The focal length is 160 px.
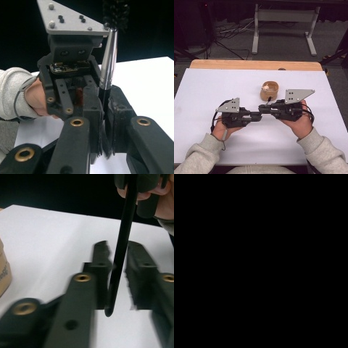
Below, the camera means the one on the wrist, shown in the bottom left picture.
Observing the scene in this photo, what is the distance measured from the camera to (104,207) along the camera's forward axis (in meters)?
0.76

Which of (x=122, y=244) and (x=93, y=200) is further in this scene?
(x=93, y=200)

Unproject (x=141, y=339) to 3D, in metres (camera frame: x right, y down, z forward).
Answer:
(0.068, 0.098, 0.187)

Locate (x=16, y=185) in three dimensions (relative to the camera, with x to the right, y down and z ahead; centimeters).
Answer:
(-40.1, -44.0, 96.1)

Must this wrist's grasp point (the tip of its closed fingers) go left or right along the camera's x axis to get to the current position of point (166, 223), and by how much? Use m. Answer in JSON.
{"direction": "right", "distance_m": 0.097}

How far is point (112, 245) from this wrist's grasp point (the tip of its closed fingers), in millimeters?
269

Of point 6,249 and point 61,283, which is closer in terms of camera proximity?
point 61,283

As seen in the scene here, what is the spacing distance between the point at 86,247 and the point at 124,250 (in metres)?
0.27

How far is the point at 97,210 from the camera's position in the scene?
779mm

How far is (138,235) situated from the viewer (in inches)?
16.53

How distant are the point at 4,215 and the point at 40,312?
1.663ft

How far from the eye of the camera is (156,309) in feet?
0.25

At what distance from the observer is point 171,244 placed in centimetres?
38.7

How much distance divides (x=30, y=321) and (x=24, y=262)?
0.27 meters

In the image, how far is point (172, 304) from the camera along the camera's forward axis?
0.06 metres

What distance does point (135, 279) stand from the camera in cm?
8.8

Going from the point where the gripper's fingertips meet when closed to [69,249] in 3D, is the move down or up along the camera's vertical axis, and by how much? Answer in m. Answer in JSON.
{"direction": "up", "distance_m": 0.028}

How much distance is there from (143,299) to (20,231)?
0.39 meters

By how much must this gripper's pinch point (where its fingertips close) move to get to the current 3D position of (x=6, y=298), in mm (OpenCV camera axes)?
(-138, 51, 130)

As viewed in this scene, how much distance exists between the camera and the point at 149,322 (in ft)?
0.68

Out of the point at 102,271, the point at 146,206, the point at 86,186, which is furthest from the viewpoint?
the point at 86,186

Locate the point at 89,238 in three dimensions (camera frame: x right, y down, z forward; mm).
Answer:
(8, -57, 398)

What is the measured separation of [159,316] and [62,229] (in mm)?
391

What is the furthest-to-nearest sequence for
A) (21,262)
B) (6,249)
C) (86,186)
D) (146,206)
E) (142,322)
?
(86,186), (6,249), (21,262), (142,322), (146,206)

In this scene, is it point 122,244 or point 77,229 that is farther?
point 77,229

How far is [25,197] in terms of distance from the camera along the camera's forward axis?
0.97m

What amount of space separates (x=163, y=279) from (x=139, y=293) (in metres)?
0.02
